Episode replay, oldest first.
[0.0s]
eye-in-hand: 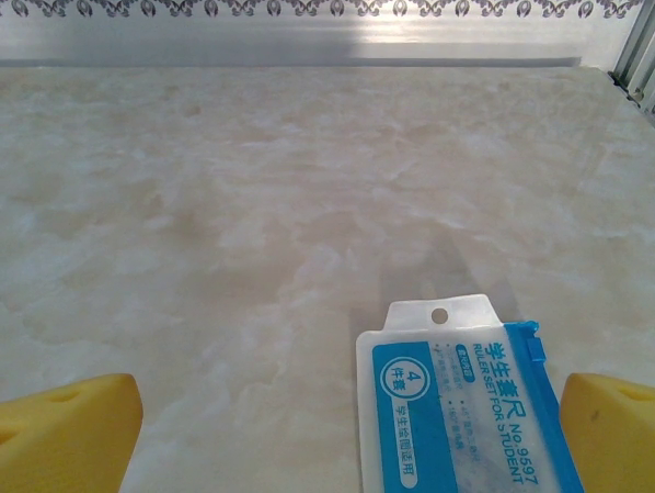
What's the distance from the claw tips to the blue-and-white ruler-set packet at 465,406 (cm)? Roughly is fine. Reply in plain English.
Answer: The fingertips are 10 cm from the blue-and-white ruler-set packet at 465,406.
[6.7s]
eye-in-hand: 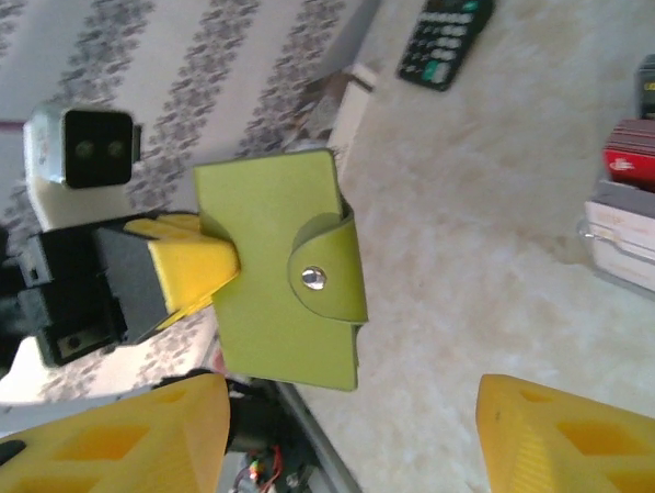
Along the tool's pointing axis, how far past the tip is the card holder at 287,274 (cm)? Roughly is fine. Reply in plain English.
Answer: I'd say 9 cm.
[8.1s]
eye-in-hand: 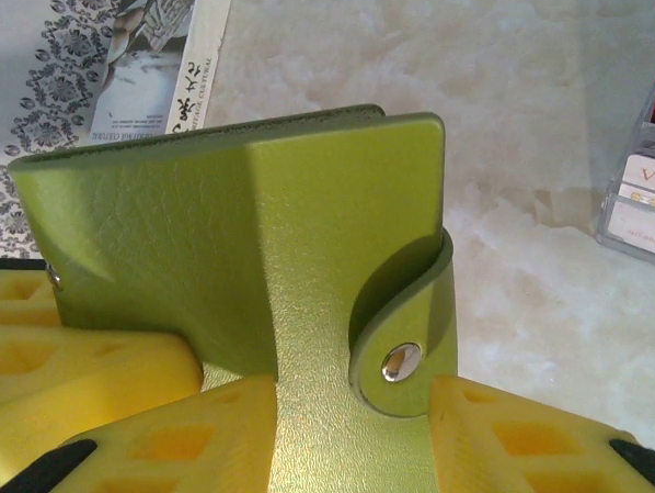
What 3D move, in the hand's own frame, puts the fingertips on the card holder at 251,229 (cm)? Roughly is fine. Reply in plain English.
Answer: 2 cm left, 4 cm up and 0 cm forward in the gripper frame.
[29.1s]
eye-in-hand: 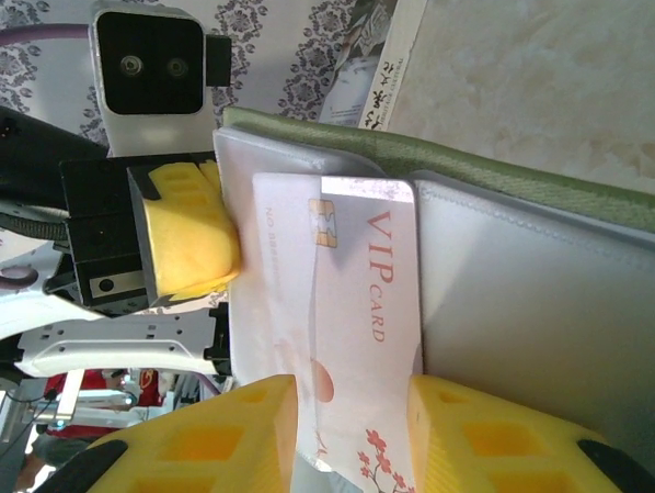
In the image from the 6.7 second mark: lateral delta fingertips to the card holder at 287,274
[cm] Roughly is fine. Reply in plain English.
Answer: My estimate is 3 cm left.
